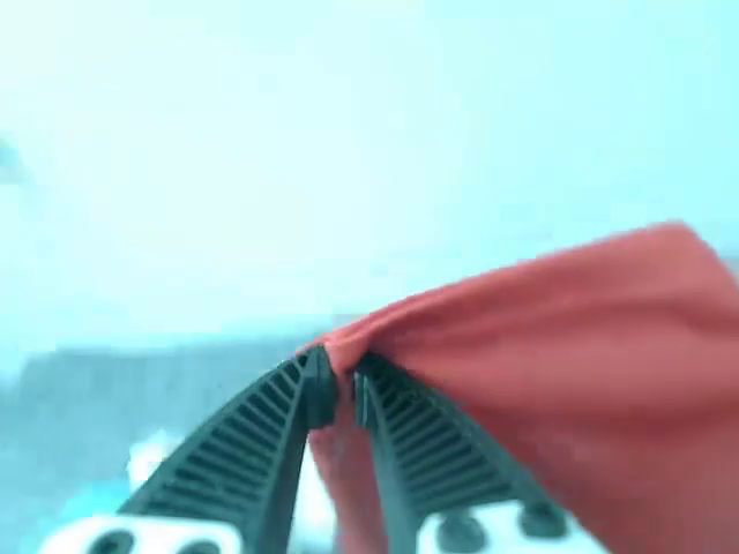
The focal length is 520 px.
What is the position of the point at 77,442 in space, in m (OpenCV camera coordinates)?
(-0.274, 0.156, 0.494)

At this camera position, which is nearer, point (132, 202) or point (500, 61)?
point (500, 61)

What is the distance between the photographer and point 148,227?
1.710 feet

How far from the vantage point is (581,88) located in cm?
41.8

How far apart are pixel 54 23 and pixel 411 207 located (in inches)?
12.89

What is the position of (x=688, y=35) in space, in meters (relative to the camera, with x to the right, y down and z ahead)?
(0.242, -0.183, 0.391)

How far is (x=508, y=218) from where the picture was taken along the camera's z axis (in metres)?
0.497

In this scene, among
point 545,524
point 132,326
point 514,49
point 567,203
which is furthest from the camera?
point 132,326

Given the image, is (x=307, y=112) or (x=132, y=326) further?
(x=132, y=326)

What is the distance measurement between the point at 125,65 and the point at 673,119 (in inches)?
17.78

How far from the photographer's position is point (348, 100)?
430mm

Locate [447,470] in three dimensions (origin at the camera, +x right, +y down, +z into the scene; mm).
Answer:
(14, 33, 89)

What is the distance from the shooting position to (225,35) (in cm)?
40.6

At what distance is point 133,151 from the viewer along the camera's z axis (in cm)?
47.2

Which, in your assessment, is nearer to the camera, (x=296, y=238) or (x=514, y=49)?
(x=514, y=49)

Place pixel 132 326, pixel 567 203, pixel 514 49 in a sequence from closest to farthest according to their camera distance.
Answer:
pixel 514 49 < pixel 567 203 < pixel 132 326

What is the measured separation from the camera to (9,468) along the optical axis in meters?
0.482

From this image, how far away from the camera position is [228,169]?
0.475 meters

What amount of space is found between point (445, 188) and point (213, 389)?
30.0cm

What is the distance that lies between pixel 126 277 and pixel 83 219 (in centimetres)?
7.4

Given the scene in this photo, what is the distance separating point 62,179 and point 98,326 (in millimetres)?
187

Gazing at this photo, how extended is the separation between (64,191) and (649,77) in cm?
52.7

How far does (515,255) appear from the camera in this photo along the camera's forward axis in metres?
0.524
